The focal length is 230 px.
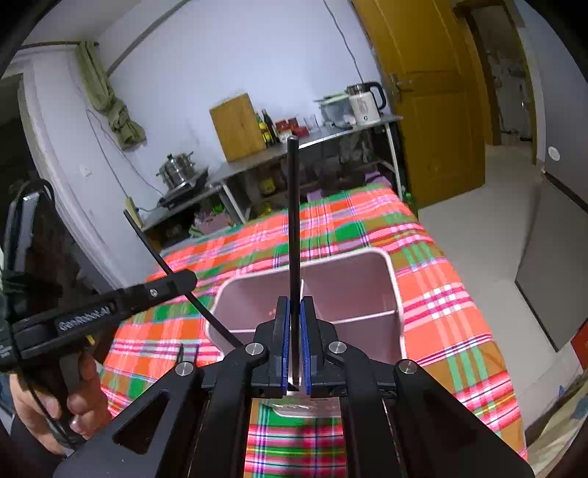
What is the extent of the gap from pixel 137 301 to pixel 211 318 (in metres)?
0.07

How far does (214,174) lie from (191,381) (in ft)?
4.93

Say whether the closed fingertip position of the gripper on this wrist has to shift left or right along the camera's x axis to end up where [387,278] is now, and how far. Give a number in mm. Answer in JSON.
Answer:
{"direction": "right", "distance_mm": 66}

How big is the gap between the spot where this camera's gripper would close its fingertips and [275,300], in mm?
82

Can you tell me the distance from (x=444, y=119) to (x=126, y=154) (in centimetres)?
228.9

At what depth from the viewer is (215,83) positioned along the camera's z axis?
1.21m

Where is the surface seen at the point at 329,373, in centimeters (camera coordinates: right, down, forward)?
(1.3, 4.5, 7.0)

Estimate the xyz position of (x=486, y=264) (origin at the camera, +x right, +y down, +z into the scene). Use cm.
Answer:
(108.0, 9.9, 91.1)

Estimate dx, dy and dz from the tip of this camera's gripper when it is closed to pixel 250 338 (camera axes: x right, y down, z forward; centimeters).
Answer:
(-3.4, 3.8, 4.3)

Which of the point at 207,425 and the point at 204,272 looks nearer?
the point at 207,425

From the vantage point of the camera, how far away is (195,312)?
388 millimetres

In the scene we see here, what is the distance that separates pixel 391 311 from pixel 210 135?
5.499 feet

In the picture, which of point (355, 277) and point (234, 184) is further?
point (234, 184)

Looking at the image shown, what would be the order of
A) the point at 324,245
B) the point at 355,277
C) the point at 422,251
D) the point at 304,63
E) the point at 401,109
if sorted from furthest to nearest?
the point at 304,63
the point at 401,109
the point at 324,245
the point at 422,251
the point at 355,277

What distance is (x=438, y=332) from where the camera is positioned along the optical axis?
0.20 meters

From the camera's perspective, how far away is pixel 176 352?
331 mm

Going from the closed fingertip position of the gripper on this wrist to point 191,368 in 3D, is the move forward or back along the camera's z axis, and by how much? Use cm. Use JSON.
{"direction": "back", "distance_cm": 6.5}

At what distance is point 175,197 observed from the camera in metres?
1.23

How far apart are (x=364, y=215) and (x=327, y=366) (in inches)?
15.89

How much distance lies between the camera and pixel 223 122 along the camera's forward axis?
135.2cm

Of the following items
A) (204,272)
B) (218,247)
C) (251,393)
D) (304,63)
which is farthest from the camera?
(304,63)

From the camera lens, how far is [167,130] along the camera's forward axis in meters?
1.35

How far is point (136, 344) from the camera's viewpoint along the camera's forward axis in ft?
1.23

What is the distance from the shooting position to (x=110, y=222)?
106.9 centimetres

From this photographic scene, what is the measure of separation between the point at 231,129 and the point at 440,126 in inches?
56.04

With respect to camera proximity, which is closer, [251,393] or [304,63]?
[251,393]

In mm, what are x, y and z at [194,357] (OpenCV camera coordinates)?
(-156, 178, 311)
